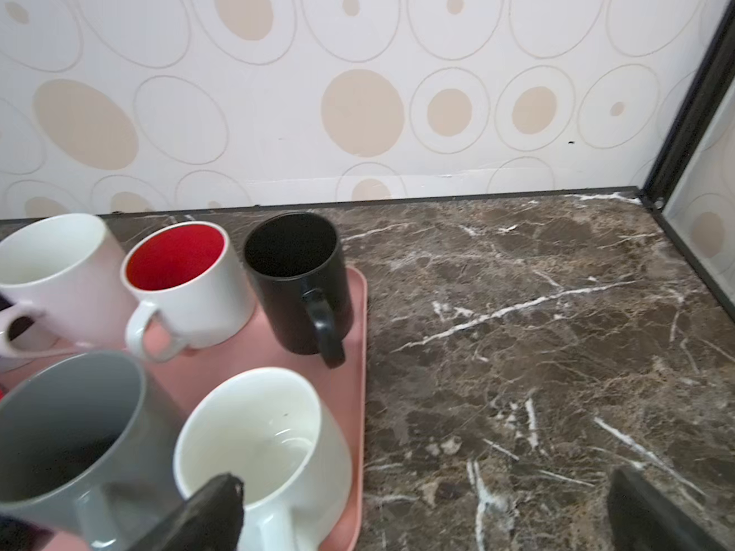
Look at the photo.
the surface at (x=322, y=52) range from camera: 442mm
the surface at (x=128, y=3) camera depth: 426mm
camera depth of the surface at (x=14, y=452): 237mm
the surface at (x=564, y=201) behind the surface at (x=91, y=497) (depth): 277mm
distance from the surface at (x=14, y=452) to the surface at (x=390, y=400): 231mm
the surface at (x=153, y=188) depth: 569mm
camera range to the surface at (x=390, y=400): 326mm
